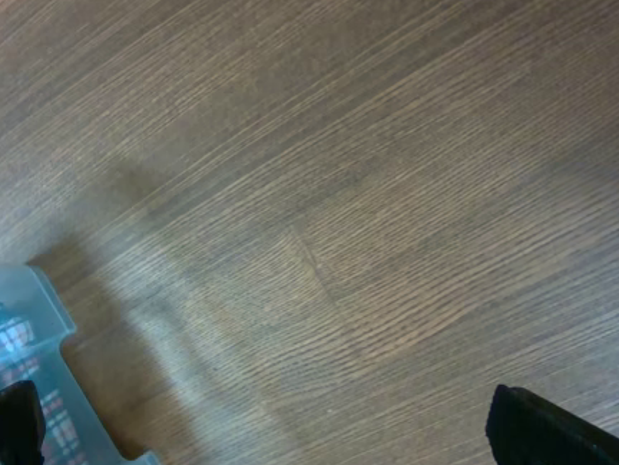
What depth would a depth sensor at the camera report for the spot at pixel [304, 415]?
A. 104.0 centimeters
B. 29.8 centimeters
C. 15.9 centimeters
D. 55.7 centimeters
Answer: B.
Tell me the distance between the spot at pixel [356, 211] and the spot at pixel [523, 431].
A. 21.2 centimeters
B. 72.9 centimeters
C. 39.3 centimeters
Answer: A.
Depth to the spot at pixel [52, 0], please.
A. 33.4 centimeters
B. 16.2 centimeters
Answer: A.
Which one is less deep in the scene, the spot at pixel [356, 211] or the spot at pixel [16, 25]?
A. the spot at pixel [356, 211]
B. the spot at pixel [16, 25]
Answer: A.
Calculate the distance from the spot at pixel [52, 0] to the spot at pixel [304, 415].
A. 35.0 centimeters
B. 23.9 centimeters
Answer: A.
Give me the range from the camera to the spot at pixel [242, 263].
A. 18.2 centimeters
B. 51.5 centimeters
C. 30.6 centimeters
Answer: C.
